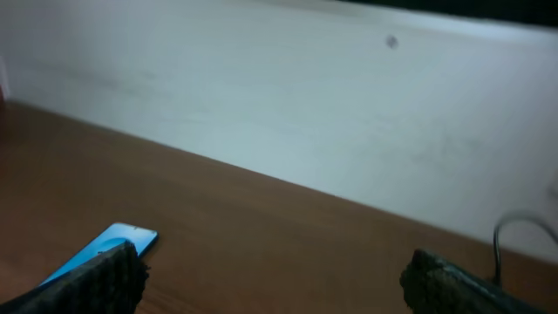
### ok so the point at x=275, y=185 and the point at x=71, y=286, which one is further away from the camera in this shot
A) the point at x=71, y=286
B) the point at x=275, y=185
B)

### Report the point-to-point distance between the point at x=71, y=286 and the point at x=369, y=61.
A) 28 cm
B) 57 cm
B)

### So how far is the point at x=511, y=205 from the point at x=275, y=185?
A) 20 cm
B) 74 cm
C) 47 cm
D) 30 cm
C)

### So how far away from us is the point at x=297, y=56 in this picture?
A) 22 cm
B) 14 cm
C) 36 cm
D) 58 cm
D)

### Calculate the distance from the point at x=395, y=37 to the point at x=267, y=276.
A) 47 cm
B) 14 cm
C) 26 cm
A)

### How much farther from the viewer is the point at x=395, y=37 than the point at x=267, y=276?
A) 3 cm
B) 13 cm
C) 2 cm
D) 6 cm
B)

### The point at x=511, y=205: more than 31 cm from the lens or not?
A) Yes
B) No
A)

